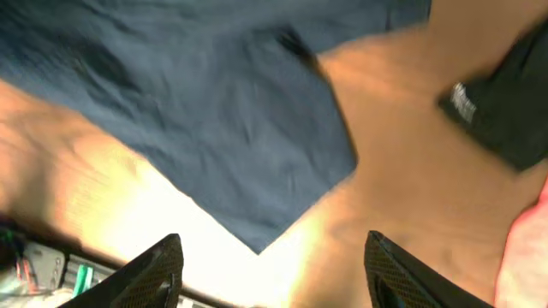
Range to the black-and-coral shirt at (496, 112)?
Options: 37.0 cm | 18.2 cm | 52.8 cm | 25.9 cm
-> 37.0 cm
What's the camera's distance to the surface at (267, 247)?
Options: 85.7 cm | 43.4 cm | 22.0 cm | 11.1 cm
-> 43.4 cm
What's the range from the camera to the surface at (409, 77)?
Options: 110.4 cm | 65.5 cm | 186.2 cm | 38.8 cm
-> 38.8 cm
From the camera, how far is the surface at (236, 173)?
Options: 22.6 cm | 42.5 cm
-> 42.5 cm
